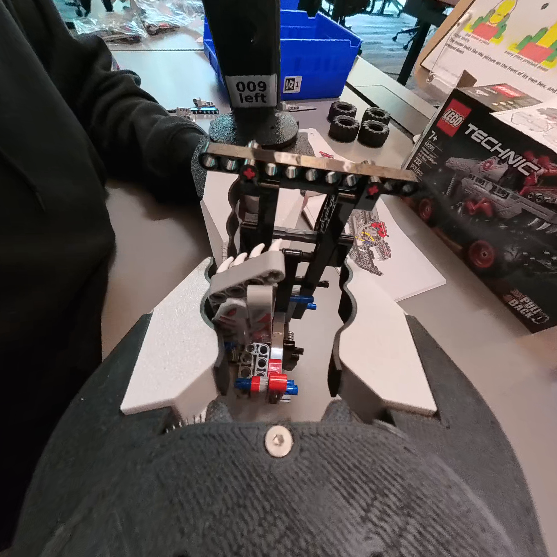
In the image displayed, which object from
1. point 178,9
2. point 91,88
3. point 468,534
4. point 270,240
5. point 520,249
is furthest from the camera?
point 178,9

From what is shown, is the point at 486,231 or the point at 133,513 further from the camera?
the point at 486,231

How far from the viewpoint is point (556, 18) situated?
29.3 centimetres

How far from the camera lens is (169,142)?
0.886ft

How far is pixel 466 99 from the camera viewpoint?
264 mm

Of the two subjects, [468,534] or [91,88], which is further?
[91,88]

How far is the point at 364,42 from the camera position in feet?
10.852

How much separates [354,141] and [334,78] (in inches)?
7.46

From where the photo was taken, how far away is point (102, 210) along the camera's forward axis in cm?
26.0

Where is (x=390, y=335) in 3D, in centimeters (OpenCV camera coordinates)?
(3.8, 1.9, 8.0)

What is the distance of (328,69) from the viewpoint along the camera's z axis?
504 mm

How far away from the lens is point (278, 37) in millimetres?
154

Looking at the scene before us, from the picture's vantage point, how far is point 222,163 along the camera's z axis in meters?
0.094

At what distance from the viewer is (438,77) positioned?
377 mm

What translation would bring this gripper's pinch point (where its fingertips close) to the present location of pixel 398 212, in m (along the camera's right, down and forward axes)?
(0.186, -0.088, 0.208)

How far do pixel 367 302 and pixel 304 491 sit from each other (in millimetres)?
67

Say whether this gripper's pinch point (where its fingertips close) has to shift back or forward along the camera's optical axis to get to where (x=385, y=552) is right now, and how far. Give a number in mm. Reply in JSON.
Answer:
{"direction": "back", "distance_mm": 116}

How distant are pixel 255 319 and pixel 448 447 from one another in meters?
0.073

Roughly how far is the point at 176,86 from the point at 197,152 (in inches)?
19.30

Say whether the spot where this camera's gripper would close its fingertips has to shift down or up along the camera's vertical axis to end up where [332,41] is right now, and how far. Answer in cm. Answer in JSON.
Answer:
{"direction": "up", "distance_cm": 45.5}

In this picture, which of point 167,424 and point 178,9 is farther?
point 178,9

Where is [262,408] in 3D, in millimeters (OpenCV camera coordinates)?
(-14, 113, 203)

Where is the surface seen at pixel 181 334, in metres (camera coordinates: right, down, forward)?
(-0.033, 0.019, 0.079)

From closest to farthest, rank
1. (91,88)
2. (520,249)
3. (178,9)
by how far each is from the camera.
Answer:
(520,249) < (91,88) < (178,9)

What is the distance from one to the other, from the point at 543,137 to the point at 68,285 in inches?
17.89

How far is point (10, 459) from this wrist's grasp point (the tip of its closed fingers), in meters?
0.274

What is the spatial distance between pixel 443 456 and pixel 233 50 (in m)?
0.229
